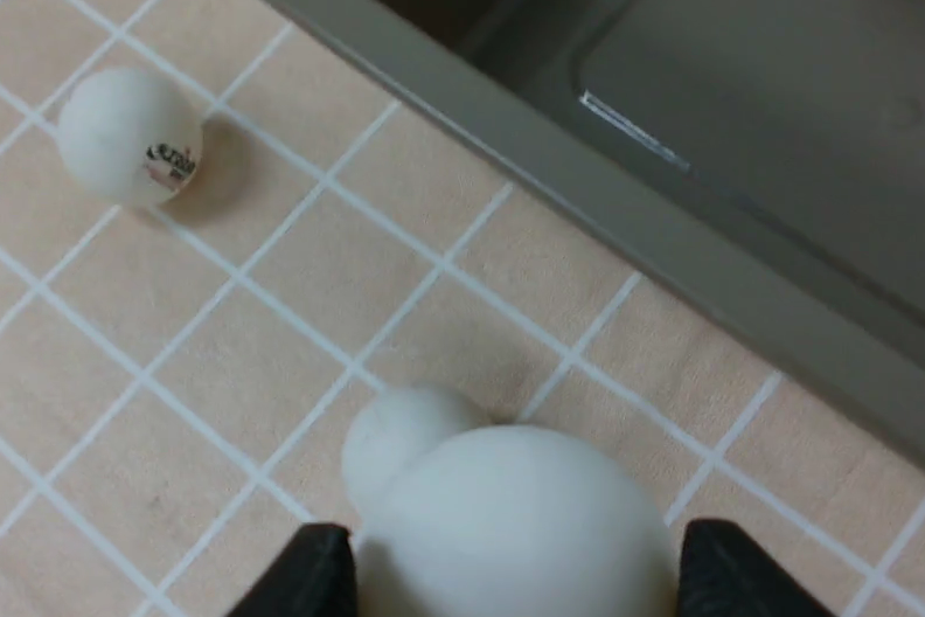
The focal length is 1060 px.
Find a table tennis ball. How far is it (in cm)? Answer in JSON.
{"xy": [127, 122], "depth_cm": 29.9}
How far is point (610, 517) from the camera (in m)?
0.11
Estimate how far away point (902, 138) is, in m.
0.30
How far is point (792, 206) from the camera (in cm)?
30.1
